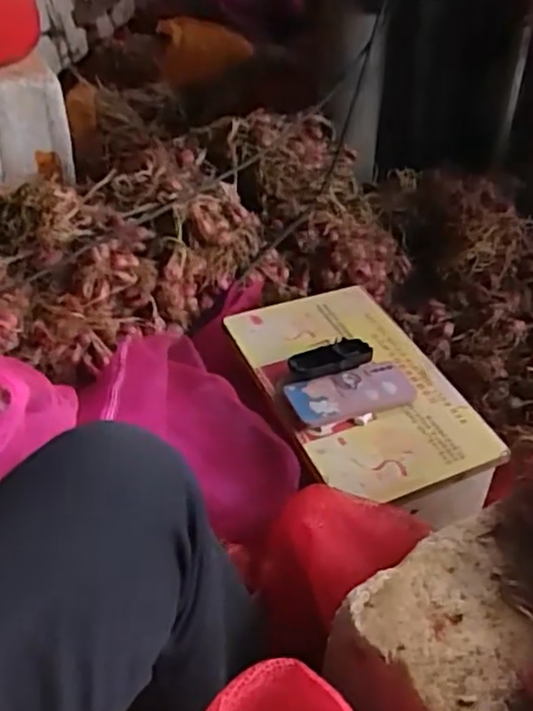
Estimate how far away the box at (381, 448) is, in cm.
97.5
